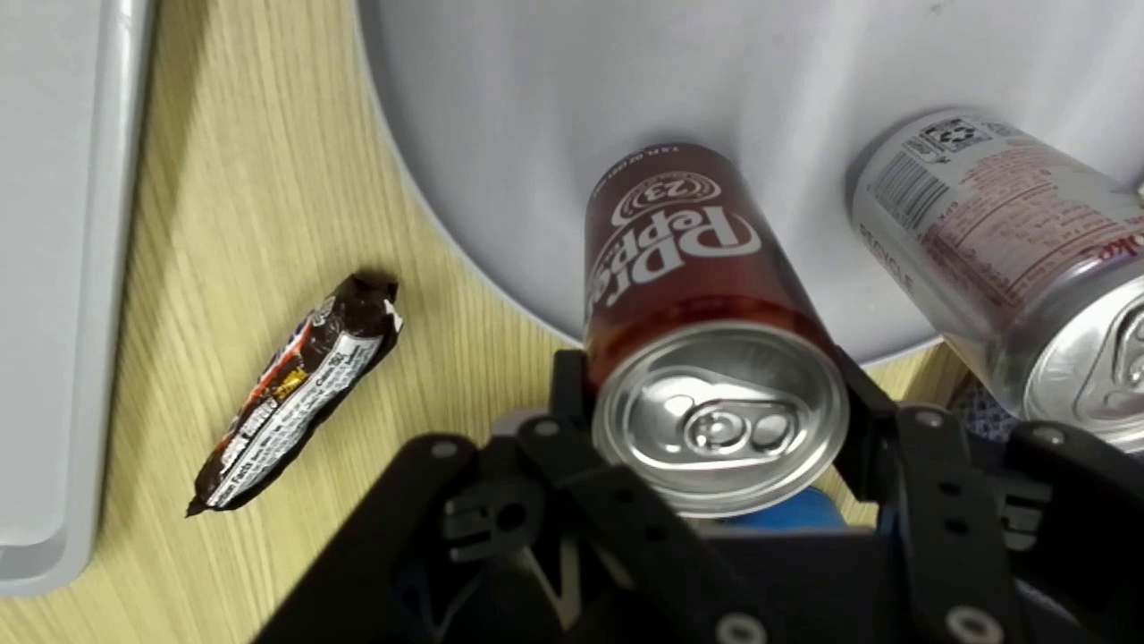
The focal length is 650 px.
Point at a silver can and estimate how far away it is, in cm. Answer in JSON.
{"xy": [1010, 233], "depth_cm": 15.8}
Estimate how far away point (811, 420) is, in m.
0.138
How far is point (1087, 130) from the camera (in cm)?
21.8
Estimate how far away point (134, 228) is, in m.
0.243
